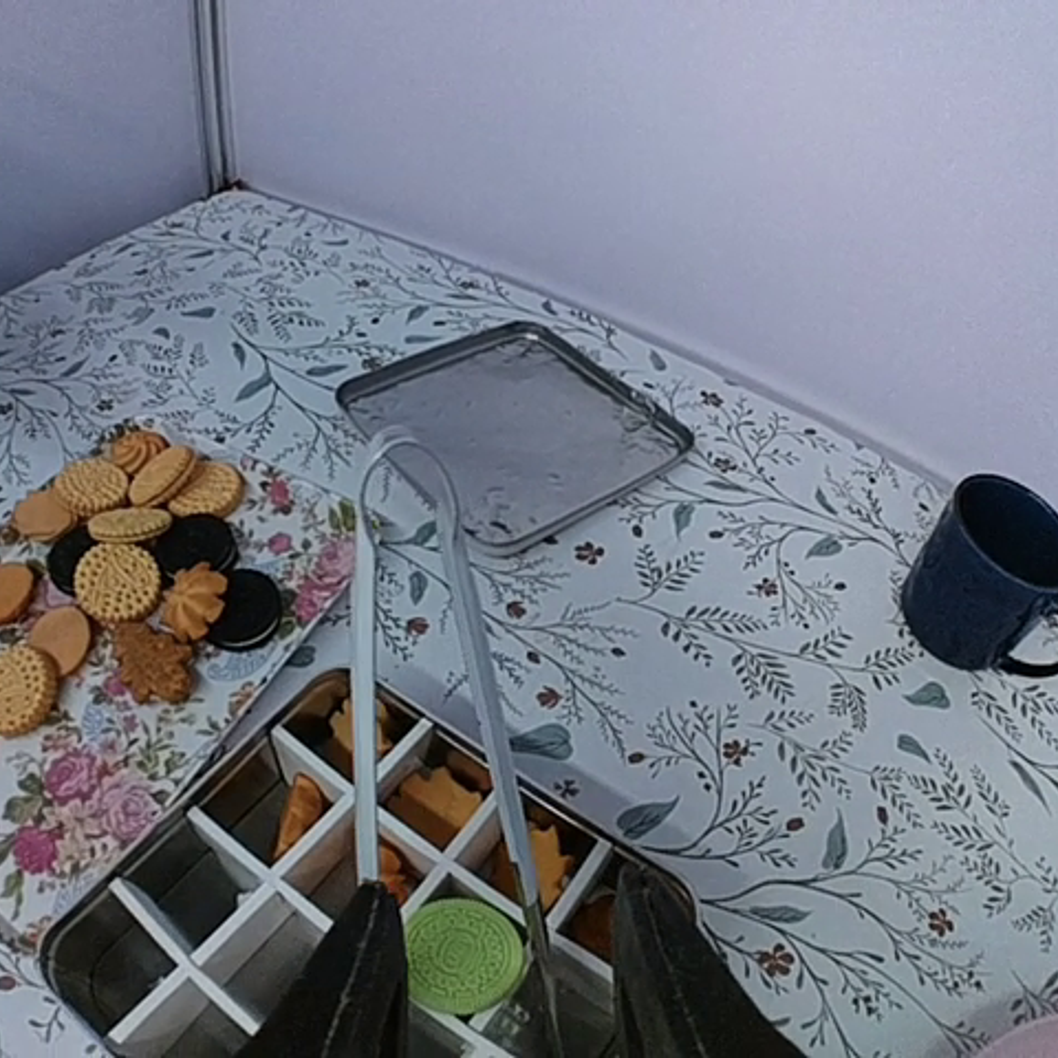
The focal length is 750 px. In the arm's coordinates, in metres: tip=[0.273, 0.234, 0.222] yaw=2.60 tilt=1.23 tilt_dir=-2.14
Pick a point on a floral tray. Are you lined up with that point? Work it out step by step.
Floral tray: pixel (67, 794)
Where the gripper would land if lowered vertically: (469, 1034)
Gap right in the picture ≈ -0.188 m
Gap up in the picture ≈ 0.093 m
Picture right, in the arm's axes = (cos(yaw), sin(yaw)) = (cos(2.60), sin(2.60)) = (-0.857, 0.516)
Picture up, in the arm's axes = (-sin(yaw), cos(yaw)) = (-0.516, -0.857)
Move = gap right × picture right + gap up × picture up = -0.188 × (-0.857, 0.516) + 0.093 × (-0.516, -0.857) = (0.113, -0.177) m
New position = tip + move = (0.273, 0.234) + (0.113, -0.177) = (0.386, 0.057) m
Length of the move = √(0.113² + (-0.177)²) = 0.210 m
Lined up (within 0.02 m)? 0.210 ≥ 0.02, so no
